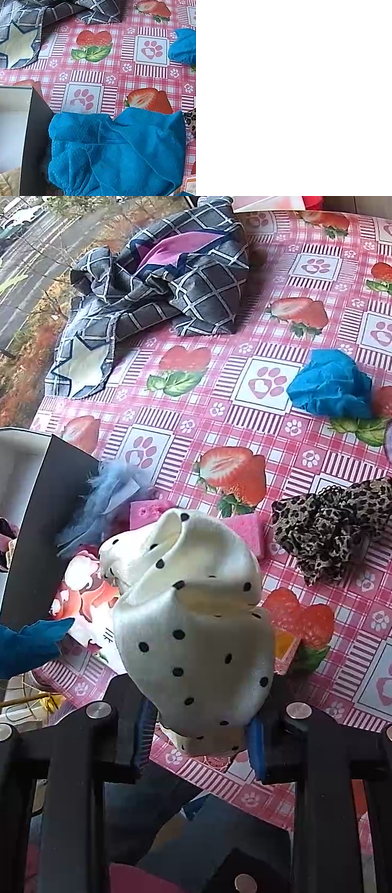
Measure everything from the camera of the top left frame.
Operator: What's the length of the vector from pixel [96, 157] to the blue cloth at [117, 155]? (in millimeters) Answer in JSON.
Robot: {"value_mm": 9}
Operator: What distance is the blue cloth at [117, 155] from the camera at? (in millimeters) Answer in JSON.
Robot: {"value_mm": 89}
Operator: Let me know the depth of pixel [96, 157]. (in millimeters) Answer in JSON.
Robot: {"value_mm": 90}
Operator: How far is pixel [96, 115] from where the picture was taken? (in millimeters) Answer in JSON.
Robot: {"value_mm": 107}
